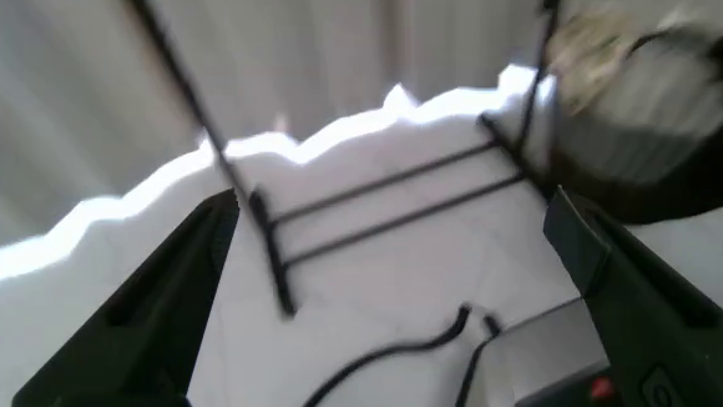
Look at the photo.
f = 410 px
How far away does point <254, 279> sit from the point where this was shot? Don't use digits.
one hundred two centimetres

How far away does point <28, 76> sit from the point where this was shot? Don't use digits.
ninety centimetres

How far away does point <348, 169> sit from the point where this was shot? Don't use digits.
one hundred twenty-two centimetres

